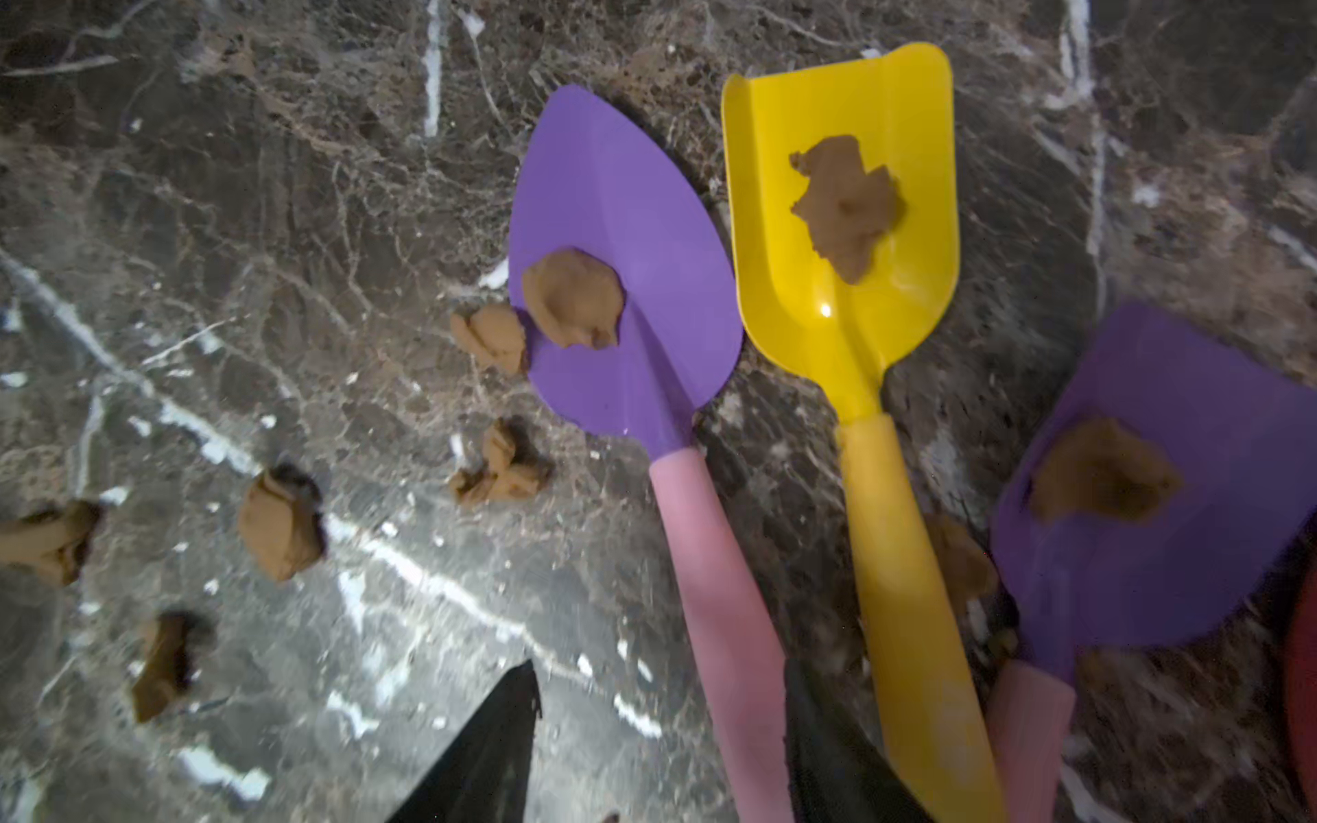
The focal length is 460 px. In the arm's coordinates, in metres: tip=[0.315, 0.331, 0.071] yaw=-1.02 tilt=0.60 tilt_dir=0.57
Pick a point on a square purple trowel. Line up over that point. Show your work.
Square purple trowel: pixel (1176, 483)
Spot straight below the gripper: (655, 617)
Offset right in the picture ≈ 0.145 m
Offset up in the picture ≈ 0.041 m
Picture right, in the arm's axes = (cos(yaw), sin(yaw)) = (cos(-1.02), sin(-1.02)) = (0.523, -0.852)
Picture up, in the arm's axes = (-sin(yaw), cos(yaw)) = (0.852, 0.523)
Move = offset right × picture right + offset up × picture up = 0.145 × (0.523, -0.852) + 0.041 × (0.852, 0.523) = (0.111, -0.102) m
New position = tip + move = (0.315, 0.331) + (0.111, -0.102) = (0.426, 0.229) m
Length of the move = √(0.111² + (-0.102)²) = 0.151 m
Already lined up (within 0.02 m)? 0.151 ≥ 0.02, so no
